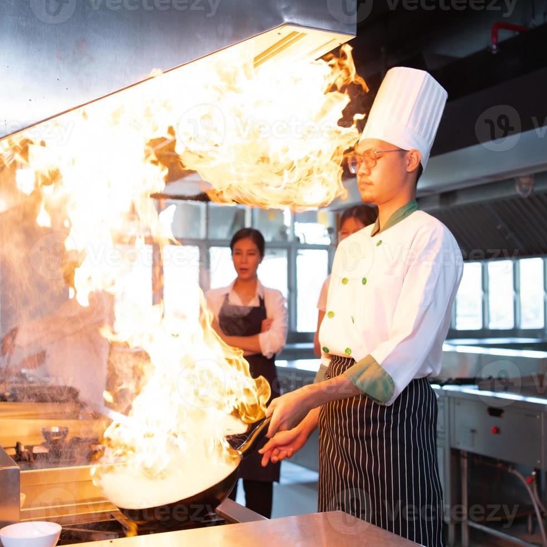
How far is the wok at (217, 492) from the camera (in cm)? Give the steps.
Endpoints: (124, 516), (268, 422)
True size ≈ 39.8 cm
Size in pixels = √((268 − 124)² + (516 − 422)²) = 172 px
Focal length ≈ 670 px
Depth = focal length × true size ÷ size in pixels = 670 × 39.8 ÷ 172 = 155.0 cm
